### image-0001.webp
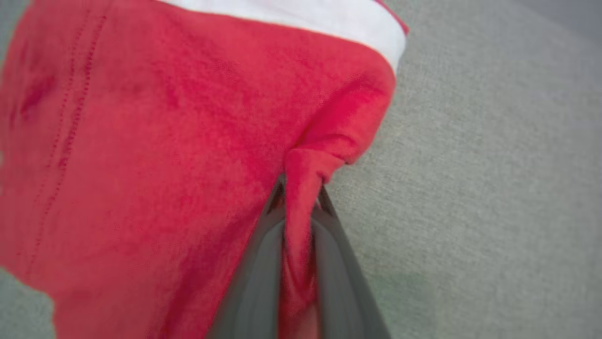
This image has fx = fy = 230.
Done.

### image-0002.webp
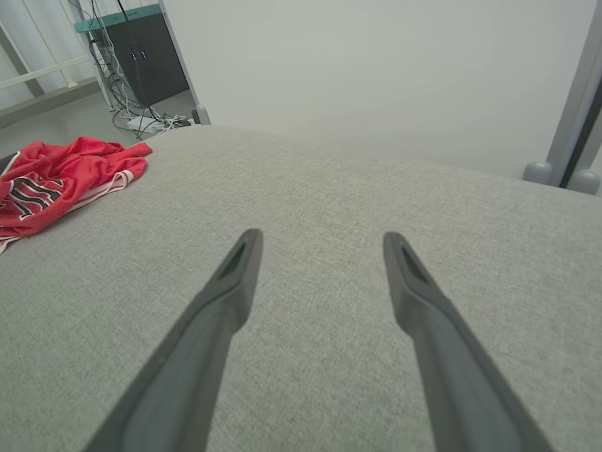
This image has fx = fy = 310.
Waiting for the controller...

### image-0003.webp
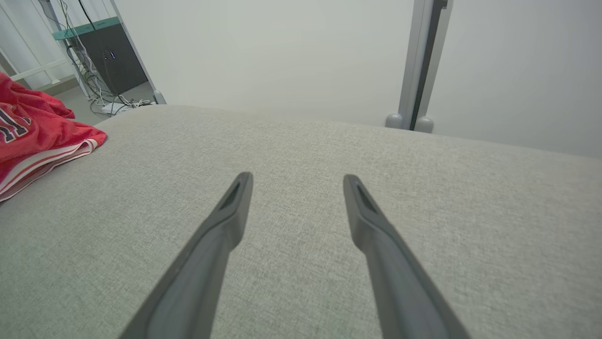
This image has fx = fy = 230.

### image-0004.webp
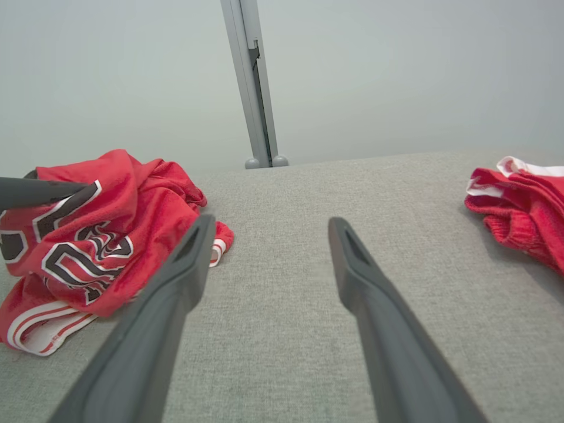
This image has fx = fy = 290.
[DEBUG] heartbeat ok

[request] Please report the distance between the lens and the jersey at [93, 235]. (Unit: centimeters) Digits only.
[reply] 20.6
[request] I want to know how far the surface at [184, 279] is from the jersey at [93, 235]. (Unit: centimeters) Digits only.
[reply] 17.1
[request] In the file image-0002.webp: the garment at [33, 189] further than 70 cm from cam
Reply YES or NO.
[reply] NO.
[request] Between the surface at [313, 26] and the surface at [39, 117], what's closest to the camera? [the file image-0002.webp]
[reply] surface at [313, 26]
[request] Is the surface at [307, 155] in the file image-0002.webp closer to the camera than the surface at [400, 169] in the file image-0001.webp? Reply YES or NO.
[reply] NO.
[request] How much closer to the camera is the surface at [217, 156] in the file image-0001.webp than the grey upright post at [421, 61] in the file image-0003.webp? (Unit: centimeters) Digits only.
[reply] 38.0
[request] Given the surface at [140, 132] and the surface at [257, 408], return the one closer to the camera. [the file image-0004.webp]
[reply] surface at [257, 408]
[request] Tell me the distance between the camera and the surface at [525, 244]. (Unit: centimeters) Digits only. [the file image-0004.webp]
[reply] 20.4
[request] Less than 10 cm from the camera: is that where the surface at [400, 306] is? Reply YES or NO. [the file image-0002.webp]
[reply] YES.
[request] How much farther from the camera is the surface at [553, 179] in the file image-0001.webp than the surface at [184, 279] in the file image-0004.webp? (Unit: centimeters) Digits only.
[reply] 5.4
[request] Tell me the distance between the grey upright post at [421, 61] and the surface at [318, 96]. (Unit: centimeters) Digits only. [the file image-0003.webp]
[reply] 26.2
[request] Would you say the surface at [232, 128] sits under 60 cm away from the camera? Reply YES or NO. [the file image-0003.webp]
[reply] YES.
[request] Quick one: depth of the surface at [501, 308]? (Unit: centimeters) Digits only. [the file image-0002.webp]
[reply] 16.9
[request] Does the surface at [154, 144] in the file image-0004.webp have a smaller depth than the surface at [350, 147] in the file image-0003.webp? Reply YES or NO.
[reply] NO.
